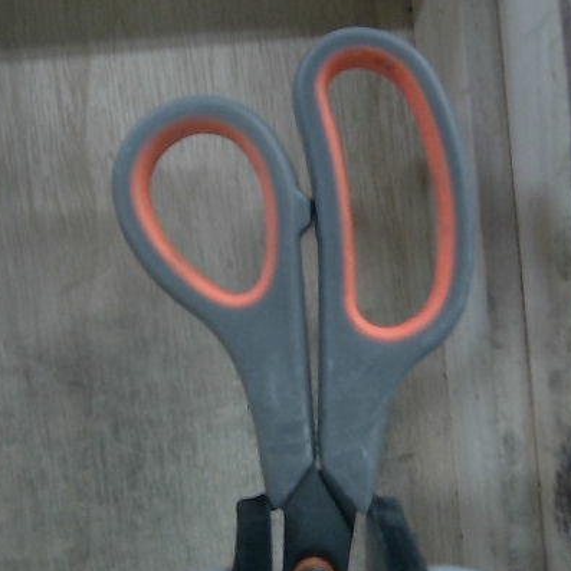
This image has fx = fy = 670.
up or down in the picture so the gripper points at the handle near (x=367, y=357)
up
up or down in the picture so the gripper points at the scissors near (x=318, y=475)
up
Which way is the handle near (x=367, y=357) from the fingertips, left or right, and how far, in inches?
right by 0.3 inches
